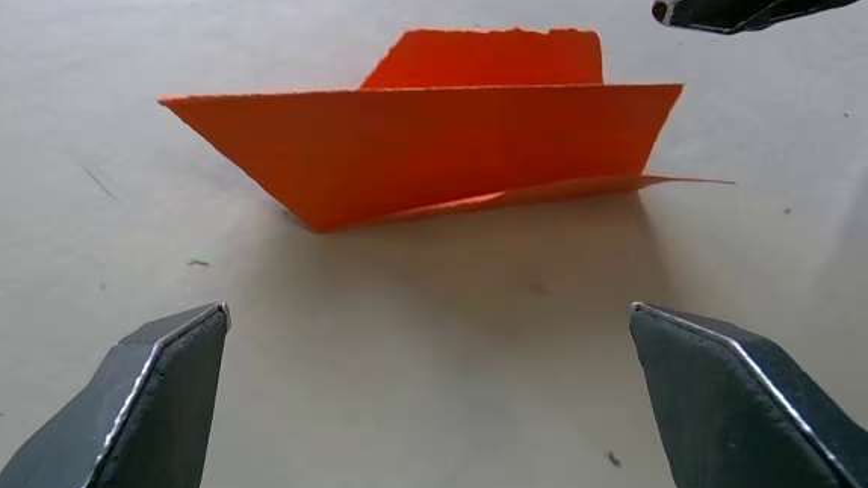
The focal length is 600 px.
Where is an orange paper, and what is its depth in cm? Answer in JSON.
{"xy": [483, 89], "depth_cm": 14.6}
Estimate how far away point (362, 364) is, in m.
0.149
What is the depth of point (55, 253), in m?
0.148
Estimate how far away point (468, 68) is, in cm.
18.1
